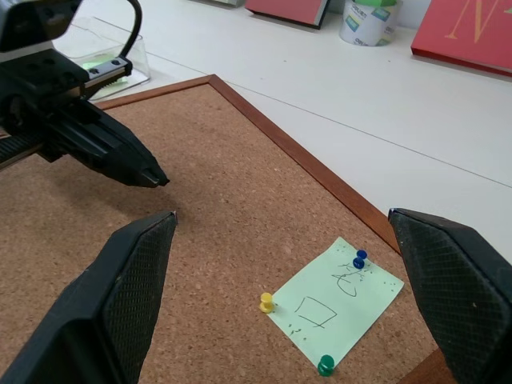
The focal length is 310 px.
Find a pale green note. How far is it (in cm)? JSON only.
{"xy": [331, 302], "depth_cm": 18.8}
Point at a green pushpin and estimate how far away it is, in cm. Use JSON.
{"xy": [326, 366], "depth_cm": 15.4}
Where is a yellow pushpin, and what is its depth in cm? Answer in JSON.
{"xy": [266, 306], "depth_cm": 18.1}
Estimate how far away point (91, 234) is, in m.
0.226
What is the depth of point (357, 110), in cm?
36.9
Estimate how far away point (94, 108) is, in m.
0.207
